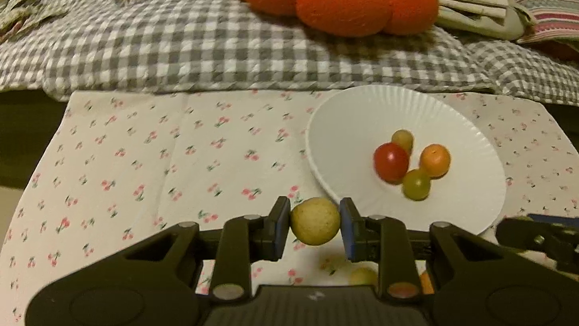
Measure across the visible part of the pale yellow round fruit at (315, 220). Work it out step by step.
Physical span ≈ 2.4 cm
Opposite edges: (315, 197), (315, 246)
Apparent span = 246 - 197 = 49 px
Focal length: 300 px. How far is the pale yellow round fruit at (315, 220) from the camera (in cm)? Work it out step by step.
Distance = focal length × physical span / apparent span = 300 × 2.4 / 49 = 14.7 cm
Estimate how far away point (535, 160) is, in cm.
34.5
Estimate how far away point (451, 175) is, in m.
0.30
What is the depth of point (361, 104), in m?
0.34
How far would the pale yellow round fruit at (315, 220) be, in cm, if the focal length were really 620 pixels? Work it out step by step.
Distance = focal length × physical span / apparent span = 620 × 2.4 / 49 = 30.4 cm
